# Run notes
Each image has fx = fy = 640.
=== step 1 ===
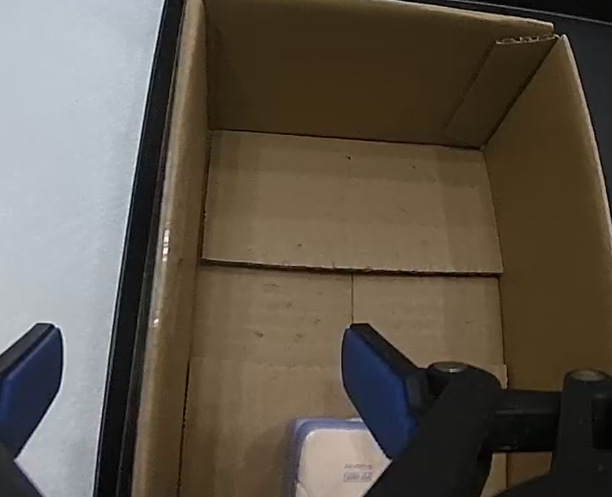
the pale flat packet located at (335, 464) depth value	8.2in.
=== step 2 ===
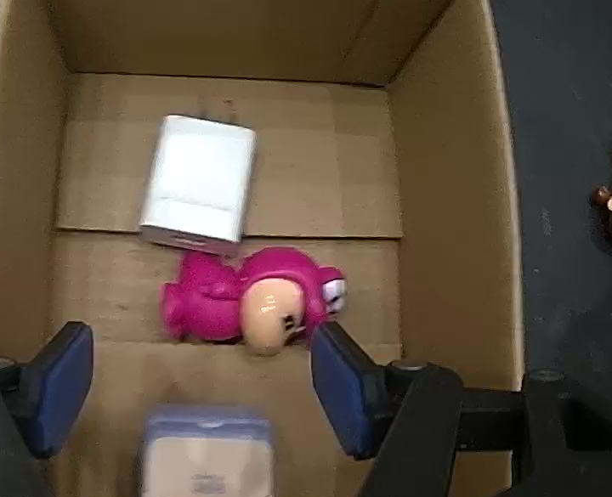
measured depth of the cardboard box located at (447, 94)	8.6in.
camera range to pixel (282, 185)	10.2in.
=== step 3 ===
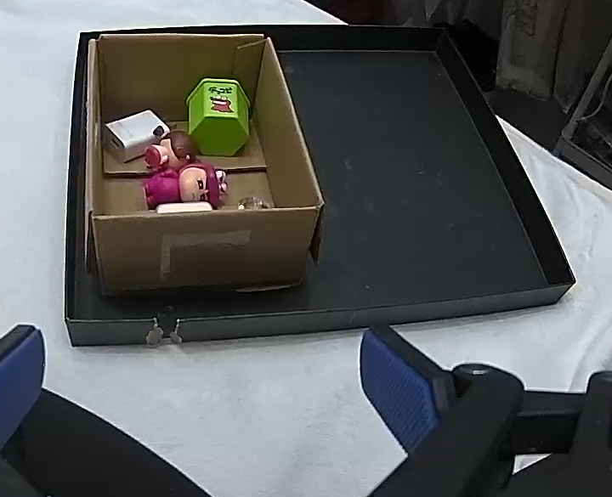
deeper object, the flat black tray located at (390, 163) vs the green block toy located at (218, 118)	The flat black tray.
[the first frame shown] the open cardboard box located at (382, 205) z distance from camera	11.7in.
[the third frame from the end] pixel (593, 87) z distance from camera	13.9in.
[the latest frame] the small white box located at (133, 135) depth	20.2in.
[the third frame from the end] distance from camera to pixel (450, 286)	11.4in.
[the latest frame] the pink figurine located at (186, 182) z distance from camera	19.2in.
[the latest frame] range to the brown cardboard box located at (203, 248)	16.6in.
